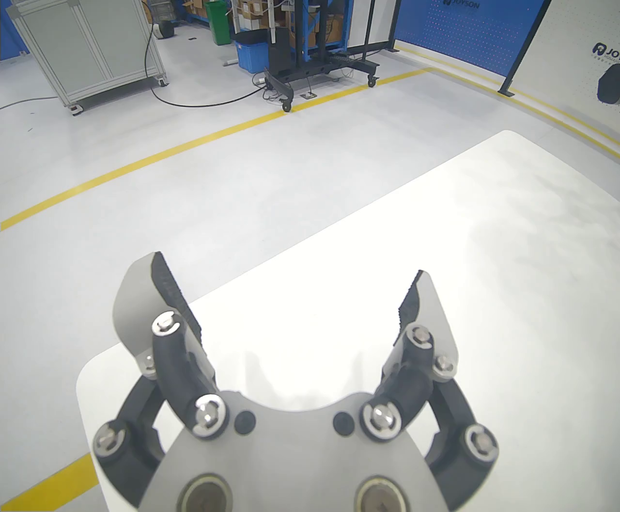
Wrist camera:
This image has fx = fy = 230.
Give the depth of the spot at (95, 312) relative to the camera.

928 millimetres.

Order the spot at (244, 314) and the spot at (428, 50) by distance to the camera: which is closest?

The spot at (244, 314).

How much greater is the camera distance to the spot at (464, 127) than to the spot at (536, 177)?

1263 millimetres.

